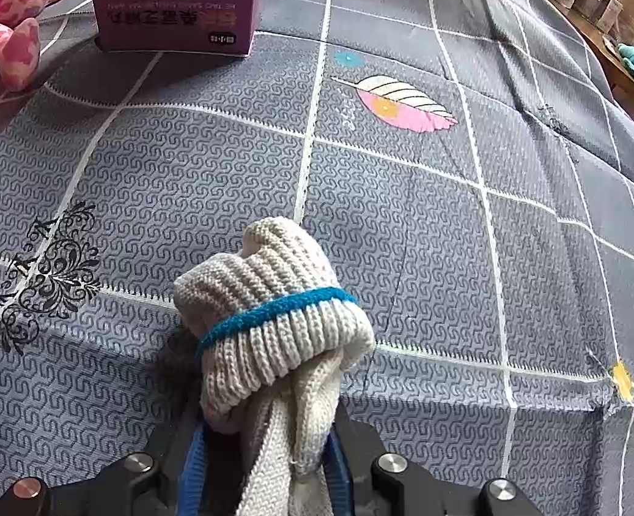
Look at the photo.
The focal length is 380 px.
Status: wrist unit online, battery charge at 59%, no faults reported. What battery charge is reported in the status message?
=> The reported battery charge is 59%.
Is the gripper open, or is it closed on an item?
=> Closed on a knitted item
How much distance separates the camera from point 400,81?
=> 0.234 m
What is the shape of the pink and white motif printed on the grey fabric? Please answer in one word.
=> Leaf
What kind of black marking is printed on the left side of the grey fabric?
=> An ornate, swirling scroll design
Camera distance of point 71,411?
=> 0.099 m
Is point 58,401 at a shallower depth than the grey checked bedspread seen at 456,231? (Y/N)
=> Y
